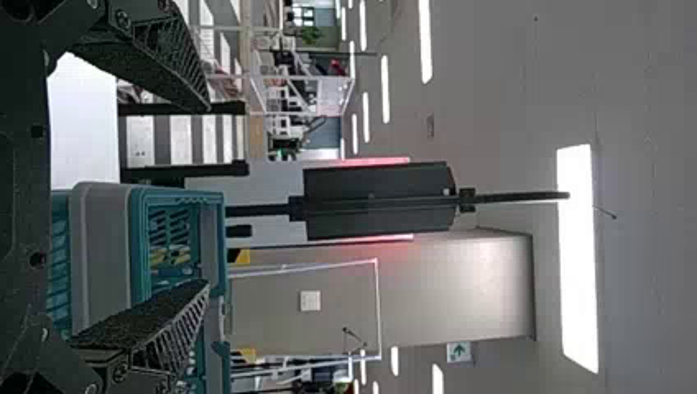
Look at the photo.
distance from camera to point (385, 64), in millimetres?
6364 millimetres
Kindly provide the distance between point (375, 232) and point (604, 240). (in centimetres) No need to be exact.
125 centimetres
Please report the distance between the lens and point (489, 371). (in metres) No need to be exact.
3.06 metres
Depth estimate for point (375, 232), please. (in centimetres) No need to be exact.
173 centimetres
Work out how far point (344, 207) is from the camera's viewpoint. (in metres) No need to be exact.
1.58 metres
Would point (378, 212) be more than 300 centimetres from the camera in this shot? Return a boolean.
false
